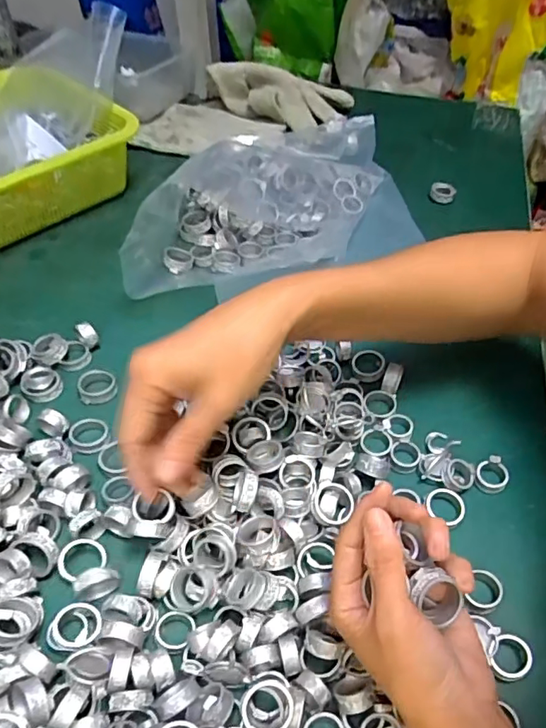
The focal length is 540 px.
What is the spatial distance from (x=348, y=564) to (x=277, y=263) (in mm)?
349

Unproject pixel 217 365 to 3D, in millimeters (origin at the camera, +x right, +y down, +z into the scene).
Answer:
(-27, 3, 292)

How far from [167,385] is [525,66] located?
4.879 feet

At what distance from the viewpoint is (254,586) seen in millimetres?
300

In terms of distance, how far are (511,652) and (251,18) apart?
70.02 inches

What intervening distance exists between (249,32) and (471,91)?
2.115 ft

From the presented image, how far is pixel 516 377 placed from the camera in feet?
1.411

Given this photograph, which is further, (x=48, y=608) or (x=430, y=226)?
(x=430, y=226)

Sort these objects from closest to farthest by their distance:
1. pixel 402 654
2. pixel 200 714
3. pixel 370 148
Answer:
pixel 402 654 < pixel 200 714 < pixel 370 148

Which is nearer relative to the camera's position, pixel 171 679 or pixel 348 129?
pixel 171 679

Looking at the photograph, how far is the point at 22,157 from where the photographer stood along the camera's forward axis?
1.931 feet

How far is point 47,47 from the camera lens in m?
0.683

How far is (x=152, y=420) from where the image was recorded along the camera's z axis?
30.0 centimetres

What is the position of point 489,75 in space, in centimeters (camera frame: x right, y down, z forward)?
(56.0, -72.1, 142.6)

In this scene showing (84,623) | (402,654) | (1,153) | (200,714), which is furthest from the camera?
(1,153)

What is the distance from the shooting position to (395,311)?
1.128 feet

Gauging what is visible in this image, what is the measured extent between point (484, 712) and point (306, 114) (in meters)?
0.709

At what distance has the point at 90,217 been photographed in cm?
61.6

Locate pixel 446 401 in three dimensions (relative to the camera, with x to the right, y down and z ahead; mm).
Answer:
(142, 32, 421)

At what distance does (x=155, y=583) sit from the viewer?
1.031 feet

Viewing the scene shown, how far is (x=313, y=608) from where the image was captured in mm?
292

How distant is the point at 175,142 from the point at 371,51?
100.7 centimetres

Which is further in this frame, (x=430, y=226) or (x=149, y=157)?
(x=149, y=157)
